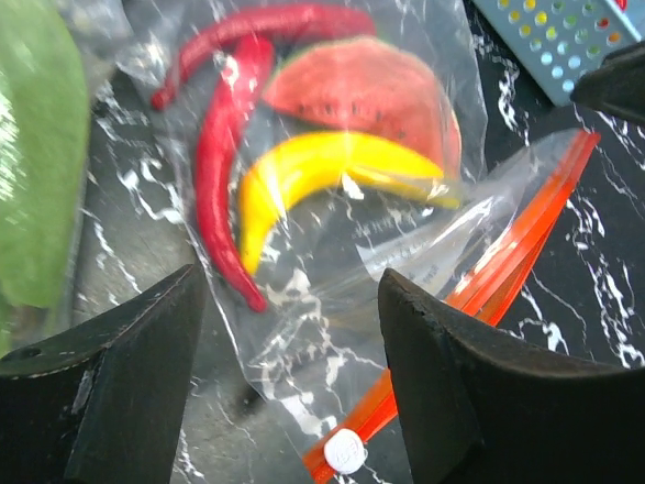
Where would you grab the blue basket @ <562, 11>, its left or right side, to pull it out toward the nearest side edge of the image?
A) left B) right
Answer: B) right
In the picture, is moving to the blue basket @ <562, 11> from the centre a move away from or towards the right edge?
A) away from B) towards
Answer: B) towards
